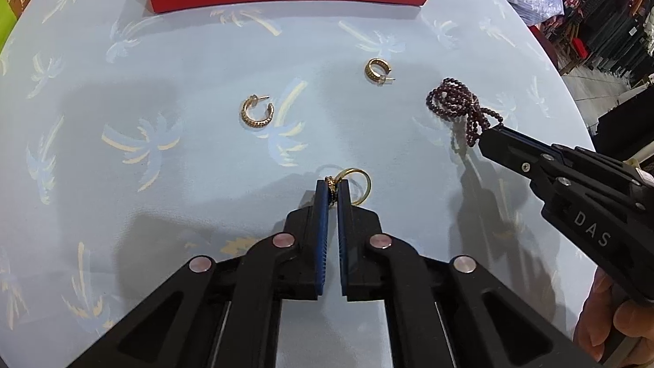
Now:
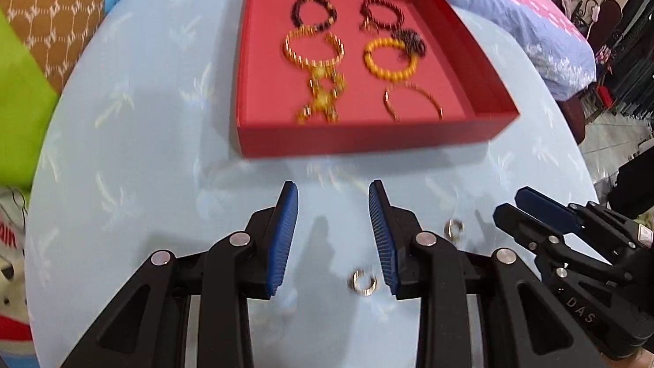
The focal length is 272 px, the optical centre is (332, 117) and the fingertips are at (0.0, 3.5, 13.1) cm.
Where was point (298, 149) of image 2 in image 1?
out of view
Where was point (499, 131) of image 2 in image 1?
out of view
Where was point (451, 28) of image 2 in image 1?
out of view
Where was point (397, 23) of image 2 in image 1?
out of view
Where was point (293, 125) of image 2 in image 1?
out of view
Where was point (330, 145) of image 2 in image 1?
out of view
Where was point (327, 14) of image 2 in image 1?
out of view
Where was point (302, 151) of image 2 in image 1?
[209, 1]
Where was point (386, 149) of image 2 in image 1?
out of view
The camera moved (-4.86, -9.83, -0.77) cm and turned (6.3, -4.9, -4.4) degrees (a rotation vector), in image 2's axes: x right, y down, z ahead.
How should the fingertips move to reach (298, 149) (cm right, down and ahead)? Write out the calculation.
Match in image 1: out of view, so can't triangulate
Estimated depth ≈ 18.4 cm
Right of the camera = (x - centre x) × depth / focal length = (298 - 332) × 18.4 / 272 = -2.3 cm
Down from the camera = (y - centre y) × depth / focal length = (149 - 117) × 18.4 / 272 = 2.2 cm
From the fingertips = (right, down, depth) - fingertips = (-2.3, 2.2, 18.4) - (0.0, 3.5, 13.1) = (-2.3, -1.3, 5.3) cm
Would the fingertips close on that exact spot? no
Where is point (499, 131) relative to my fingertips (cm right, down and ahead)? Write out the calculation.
Match in image 1: out of view, so can't triangulate
Estimated depth ≈ 22.9 cm
Right of the camera ≈ 16.3 cm
Down from the camera ≈ 1.4 cm
From the fingertips = (right, down, depth) - fingertips = (16.3, 1.4, 22.9) - (0.0, 3.5, 13.1) = (16.3, -2.1, 9.8) cm
Would the fingertips close on that exact spot? no
